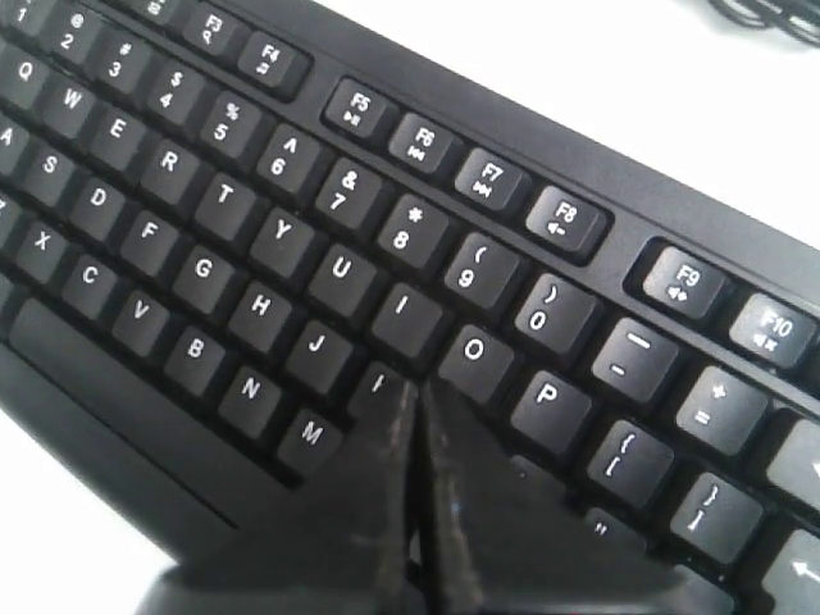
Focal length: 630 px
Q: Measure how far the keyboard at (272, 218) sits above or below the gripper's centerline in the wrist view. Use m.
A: Up 0.032 meters.
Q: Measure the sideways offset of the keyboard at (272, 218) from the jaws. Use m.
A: Left 0.036 meters.
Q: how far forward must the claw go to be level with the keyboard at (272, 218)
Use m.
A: 0.057 meters.
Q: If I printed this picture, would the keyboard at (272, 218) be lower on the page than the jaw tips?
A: No.
